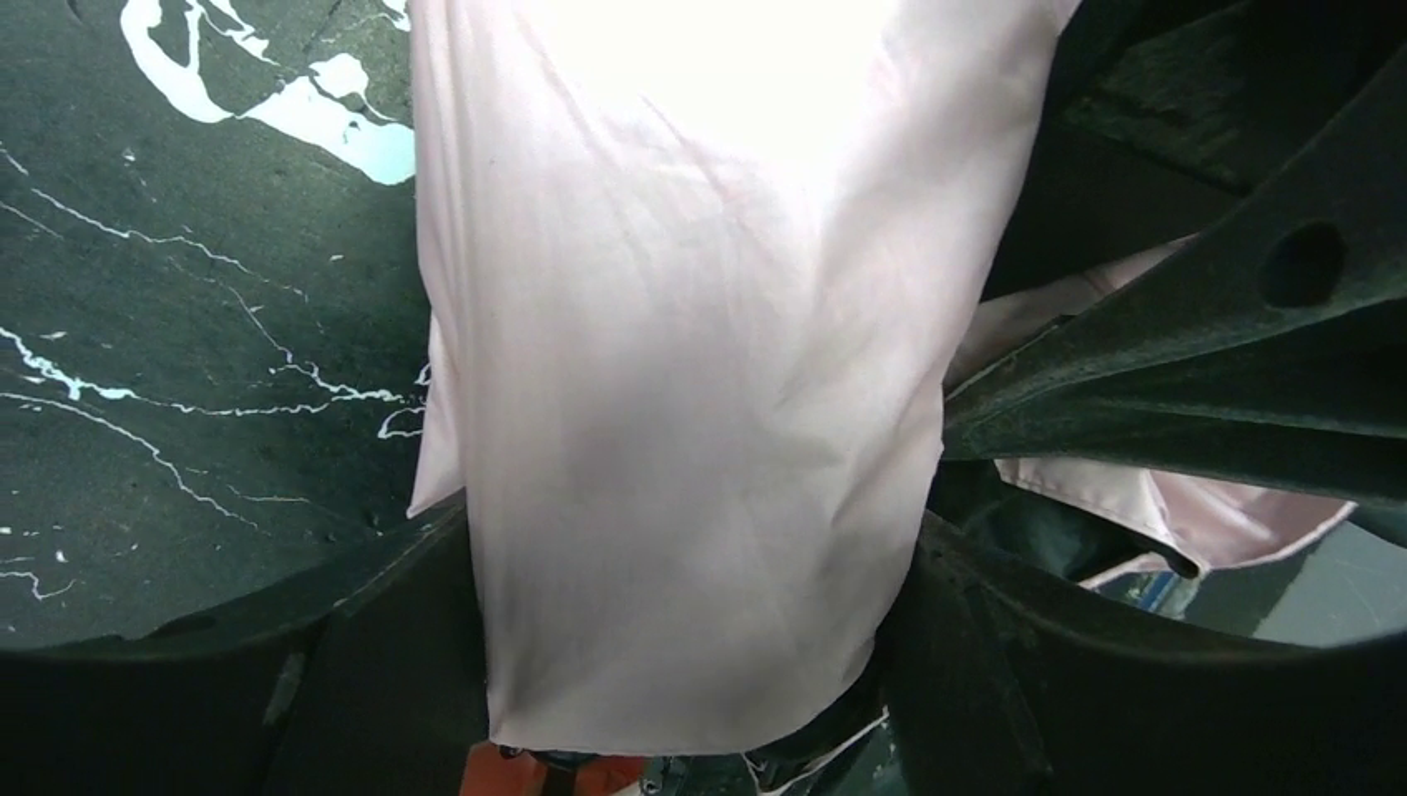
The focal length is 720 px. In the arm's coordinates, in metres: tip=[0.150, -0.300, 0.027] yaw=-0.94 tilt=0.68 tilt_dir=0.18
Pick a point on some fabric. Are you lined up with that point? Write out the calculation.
Fabric: pixel (720, 173)
Spot straight below the gripper: (679, 490)
Offset right in the image ≈ -0.010 m (as if seen from straight overhead; perspective puts the point's pixel right of the landing spot)
Offset up in the image ≈ 0.061 m
Image right, in the arm's axes = (cos(yaw), sin(yaw)) = (cos(-0.94), sin(-0.94)) = (0.590, -0.808)
Image up, in the arm's axes = (-sin(yaw), cos(yaw)) = (0.808, 0.590)
Move = offset right · image right + offset up · image up = -0.010 · (0.590, -0.808) + 0.061 · (0.808, 0.590) = (0.043, 0.044) m
New position = tip + move = (0.150, -0.300) + (0.043, 0.044) = (0.193, -0.256) m
Length of the move = √(0.043² + 0.044²) = 0.062 m
Lined up (within 0.02 m)? 0.062 ≥ 0.02, so no
